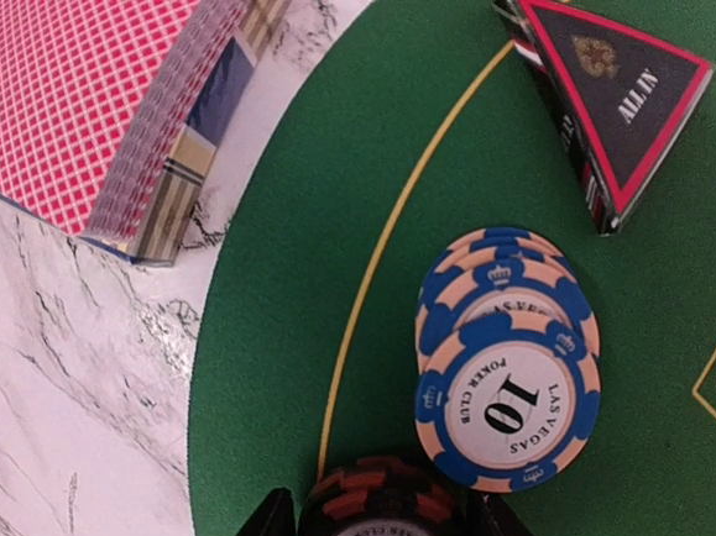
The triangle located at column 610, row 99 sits 4.5 inches from the gripper's fingertips.
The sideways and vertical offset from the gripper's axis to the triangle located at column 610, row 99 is 2.2 inches to the right and 3.6 inches up.
